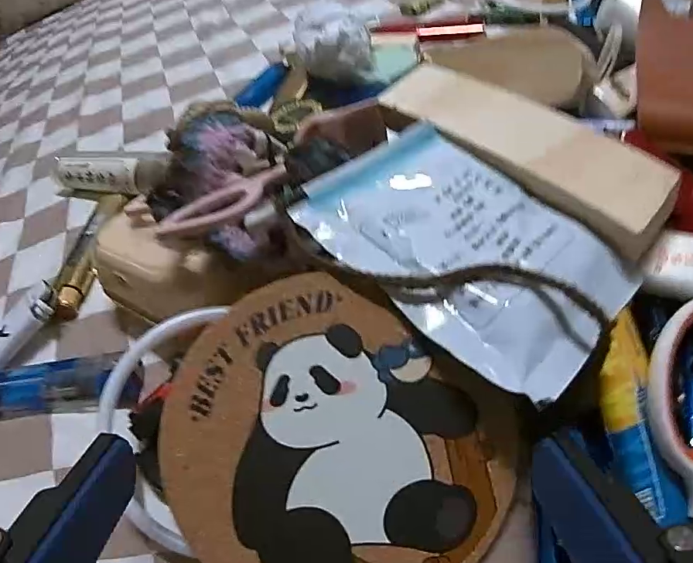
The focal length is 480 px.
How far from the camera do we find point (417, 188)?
152 millimetres

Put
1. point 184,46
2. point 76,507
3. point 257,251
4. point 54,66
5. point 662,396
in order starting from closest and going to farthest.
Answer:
point 76,507 < point 662,396 < point 257,251 < point 184,46 < point 54,66

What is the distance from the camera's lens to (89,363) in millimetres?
166

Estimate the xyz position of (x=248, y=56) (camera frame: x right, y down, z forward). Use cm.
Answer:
(-7.7, -18.2, 34.8)

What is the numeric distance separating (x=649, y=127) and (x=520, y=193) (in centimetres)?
7.3

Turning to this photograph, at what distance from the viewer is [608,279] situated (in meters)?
0.127

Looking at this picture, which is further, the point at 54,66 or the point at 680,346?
the point at 54,66

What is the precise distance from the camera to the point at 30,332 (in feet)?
0.596

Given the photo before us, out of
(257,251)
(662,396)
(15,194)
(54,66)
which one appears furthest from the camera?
(54,66)

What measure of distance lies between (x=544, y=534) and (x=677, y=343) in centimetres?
6.6

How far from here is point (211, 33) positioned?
396 mm

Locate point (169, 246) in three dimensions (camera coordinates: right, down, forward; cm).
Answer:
(-6.2, -1.3, 16.0)

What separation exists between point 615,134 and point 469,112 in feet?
0.207

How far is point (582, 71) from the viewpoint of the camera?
0.575 ft

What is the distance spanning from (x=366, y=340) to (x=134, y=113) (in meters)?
0.299

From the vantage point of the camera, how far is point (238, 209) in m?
0.151

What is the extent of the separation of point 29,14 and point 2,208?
0.643 meters

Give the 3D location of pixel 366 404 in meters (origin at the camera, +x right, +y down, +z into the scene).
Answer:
(0.005, 0.032, 0.119)

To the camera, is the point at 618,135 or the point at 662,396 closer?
the point at 662,396

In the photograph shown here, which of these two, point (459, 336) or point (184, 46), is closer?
point (459, 336)

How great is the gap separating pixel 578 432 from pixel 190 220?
0.434ft

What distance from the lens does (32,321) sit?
0.594 feet

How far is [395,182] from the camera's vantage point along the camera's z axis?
15.4 centimetres
